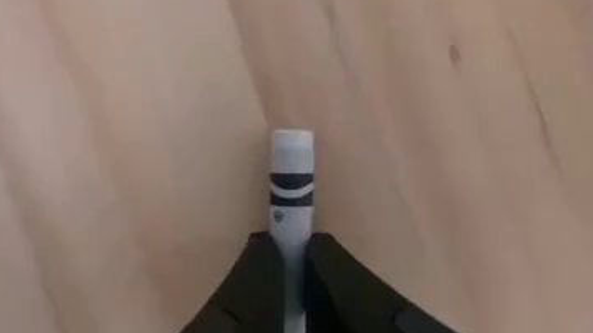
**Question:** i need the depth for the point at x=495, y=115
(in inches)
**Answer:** 4.7 inches.

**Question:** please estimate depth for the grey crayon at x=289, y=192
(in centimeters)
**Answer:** 10.6 centimeters.

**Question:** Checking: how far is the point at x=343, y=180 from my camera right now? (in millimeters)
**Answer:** 116 millimeters.

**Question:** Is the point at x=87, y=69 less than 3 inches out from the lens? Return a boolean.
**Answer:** False

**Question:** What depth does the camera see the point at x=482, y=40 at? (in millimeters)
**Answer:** 117 millimeters.

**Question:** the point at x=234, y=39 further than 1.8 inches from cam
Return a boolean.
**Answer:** True

